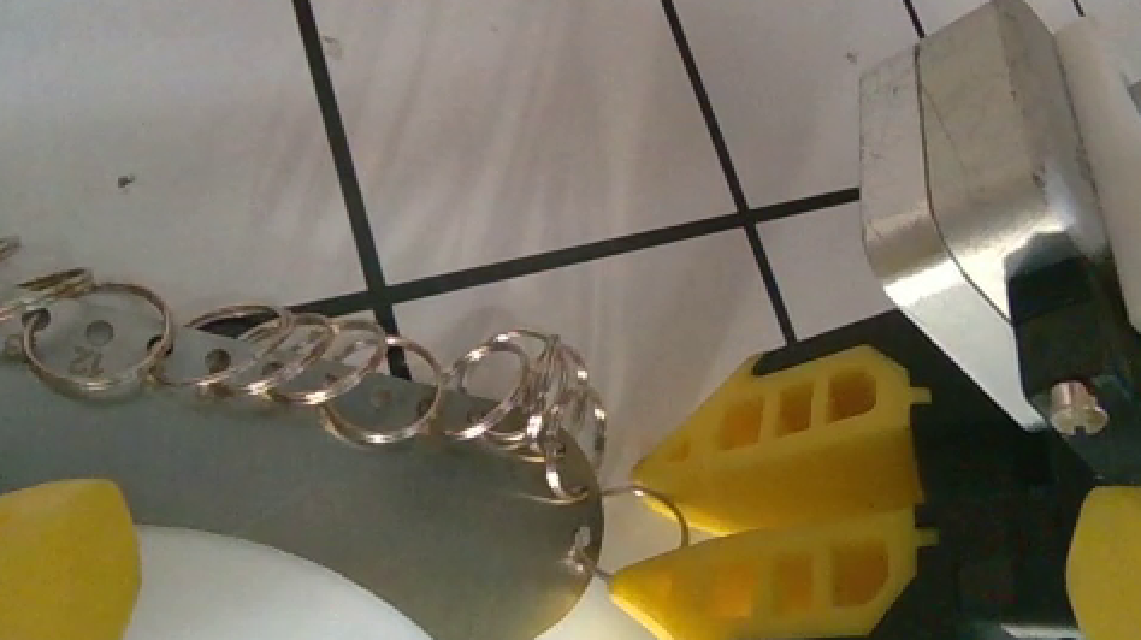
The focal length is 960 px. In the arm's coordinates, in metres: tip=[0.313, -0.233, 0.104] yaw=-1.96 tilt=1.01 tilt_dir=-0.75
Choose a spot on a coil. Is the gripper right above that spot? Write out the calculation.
Coil: pixel (309, 359)
Where the gripper would land: (337, 582)
Offset right in the image ≈ -0.011 m
Offset up in the image ≈ 0.039 m
Image right, in the arm's axes = (cos(yaw), sin(yaw)) = (cos(-1.96), sin(-1.96)) = (-0.379, -0.925)
Image up, in the arm's axes = (-sin(yaw), cos(yaw)) = (0.925, -0.379)
Move = offset right * image right + offset up * image up = -0.011 * (-0.379, -0.925) + 0.039 * (0.925, -0.379) = (0.040, -0.005) m
Target = tip + move = (0.313, -0.233) + (0.040, -0.005) = (0.353, -0.238) m
Length of the move = sqrt(0.040^2 + (-0.005)^2) = 0.040 m
Lined up (within 0.02 m)? 0.040 >= 0.02, so no
